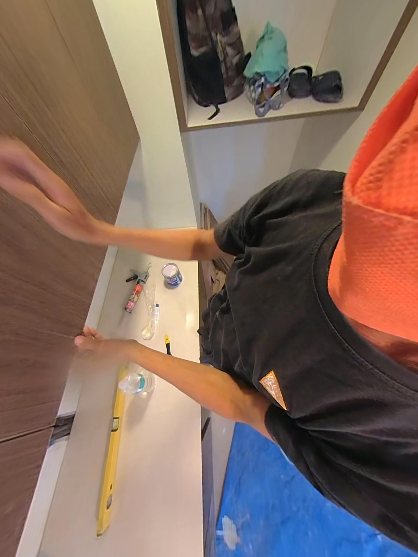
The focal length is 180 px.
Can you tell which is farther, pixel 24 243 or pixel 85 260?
pixel 85 260

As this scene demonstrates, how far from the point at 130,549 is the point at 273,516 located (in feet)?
3.356

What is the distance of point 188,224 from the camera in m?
1.520

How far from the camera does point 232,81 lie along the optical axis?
1029mm

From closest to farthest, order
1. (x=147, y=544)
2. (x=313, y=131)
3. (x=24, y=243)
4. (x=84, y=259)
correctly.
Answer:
(x=24, y=243), (x=84, y=259), (x=147, y=544), (x=313, y=131)

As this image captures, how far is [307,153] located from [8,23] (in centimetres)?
130.7

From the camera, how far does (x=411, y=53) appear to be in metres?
0.731

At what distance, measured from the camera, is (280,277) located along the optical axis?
201mm

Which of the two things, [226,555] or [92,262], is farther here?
[226,555]

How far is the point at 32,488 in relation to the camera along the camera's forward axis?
0.283 meters

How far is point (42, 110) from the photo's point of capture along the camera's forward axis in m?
0.339

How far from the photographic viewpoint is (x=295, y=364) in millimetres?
184

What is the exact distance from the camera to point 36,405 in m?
0.297

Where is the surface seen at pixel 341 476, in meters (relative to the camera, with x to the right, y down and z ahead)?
(0.122, 0.182, 0.162)

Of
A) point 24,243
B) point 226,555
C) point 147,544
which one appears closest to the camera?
point 24,243

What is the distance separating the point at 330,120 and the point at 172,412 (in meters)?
1.782

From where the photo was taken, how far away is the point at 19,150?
0.202 meters

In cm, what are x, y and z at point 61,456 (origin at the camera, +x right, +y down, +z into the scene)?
(-63.7, 76.6, 76.0)

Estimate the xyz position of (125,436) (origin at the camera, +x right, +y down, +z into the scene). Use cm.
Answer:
(-36.8, 69.2, 77.3)

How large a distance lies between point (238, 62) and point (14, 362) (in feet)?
5.585

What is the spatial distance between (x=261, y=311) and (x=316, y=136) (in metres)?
1.345

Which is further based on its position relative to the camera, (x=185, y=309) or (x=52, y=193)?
(x=185, y=309)

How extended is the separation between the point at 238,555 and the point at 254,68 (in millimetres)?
2897
